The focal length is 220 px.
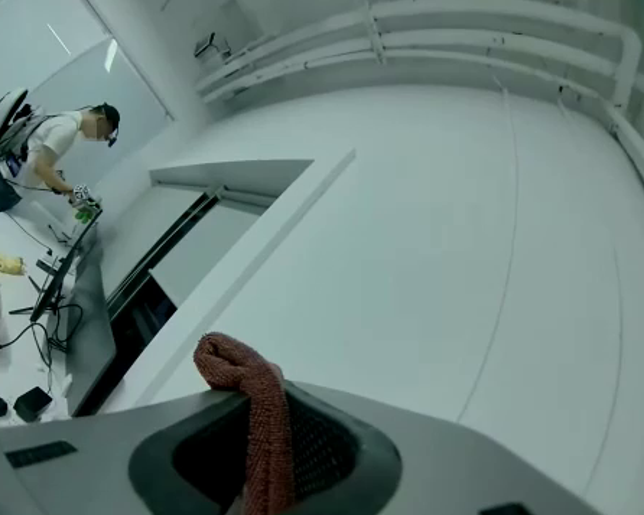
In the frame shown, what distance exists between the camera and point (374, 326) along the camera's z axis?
35.2cm

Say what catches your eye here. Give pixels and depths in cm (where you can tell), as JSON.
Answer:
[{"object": "cloth", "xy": [256, 427], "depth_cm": 7.6}, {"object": "person", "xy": [57, 152]}]

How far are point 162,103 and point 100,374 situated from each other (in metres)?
2.64

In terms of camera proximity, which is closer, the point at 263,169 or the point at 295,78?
the point at 263,169

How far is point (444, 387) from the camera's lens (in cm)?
27.0

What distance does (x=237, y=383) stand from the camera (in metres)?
0.08

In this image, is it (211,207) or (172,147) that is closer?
(211,207)

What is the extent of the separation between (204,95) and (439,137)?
255.5 centimetres

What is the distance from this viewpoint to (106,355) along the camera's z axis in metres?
0.30

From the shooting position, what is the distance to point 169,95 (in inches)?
66.59

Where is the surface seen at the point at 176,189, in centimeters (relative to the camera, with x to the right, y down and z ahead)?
(-112.2, -56.7, 145.6)

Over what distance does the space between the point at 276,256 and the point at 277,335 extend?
198 mm

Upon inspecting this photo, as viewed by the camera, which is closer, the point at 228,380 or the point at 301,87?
the point at 228,380

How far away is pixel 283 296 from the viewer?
430 mm

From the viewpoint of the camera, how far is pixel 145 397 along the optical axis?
0.32 meters

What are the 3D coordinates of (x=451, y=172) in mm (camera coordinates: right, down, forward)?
(344, -223, 542)

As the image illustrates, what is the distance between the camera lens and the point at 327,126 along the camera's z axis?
0.94 m

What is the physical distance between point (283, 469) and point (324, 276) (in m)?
0.37
